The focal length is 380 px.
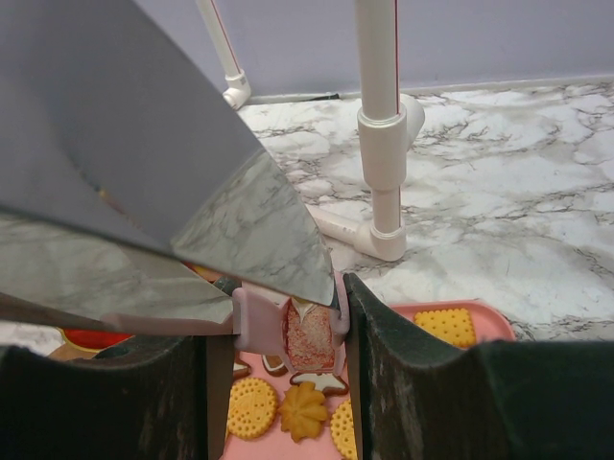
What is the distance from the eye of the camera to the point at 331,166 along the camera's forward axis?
498 mm

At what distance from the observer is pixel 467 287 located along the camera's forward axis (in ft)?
1.153

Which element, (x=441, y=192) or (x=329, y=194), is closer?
(x=441, y=192)

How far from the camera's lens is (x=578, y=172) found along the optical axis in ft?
1.324

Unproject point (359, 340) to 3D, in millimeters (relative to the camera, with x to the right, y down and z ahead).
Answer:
(14, 30, 104)

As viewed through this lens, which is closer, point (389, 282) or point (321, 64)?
point (389, 282)

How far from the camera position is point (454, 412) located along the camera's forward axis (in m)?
0.044

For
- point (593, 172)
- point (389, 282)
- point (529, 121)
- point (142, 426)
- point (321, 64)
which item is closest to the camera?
point (142, 426)

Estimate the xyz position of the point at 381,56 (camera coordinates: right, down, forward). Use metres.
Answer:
(0.041, -0.102, 0.216)

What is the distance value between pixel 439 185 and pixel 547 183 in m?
0.111

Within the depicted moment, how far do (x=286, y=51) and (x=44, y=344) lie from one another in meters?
0.515

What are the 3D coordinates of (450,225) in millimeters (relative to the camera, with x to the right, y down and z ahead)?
(149, -8, 399)

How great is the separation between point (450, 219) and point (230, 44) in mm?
429

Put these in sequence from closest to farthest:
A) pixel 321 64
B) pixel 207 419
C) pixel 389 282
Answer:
pixel 207 419
pixel 389 282
pixel 321 64

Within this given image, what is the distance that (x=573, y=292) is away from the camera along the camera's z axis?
32.6 centimetres

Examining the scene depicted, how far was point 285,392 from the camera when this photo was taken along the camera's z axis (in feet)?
1.043

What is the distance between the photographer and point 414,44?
0.531 m

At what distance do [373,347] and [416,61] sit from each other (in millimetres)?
559

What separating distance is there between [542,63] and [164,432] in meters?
0.622

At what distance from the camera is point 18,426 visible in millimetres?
38

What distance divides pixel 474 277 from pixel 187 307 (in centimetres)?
32.9

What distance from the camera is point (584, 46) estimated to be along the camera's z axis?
483 millimetres

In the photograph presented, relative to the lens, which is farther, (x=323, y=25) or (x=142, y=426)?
(x=323, y=25)
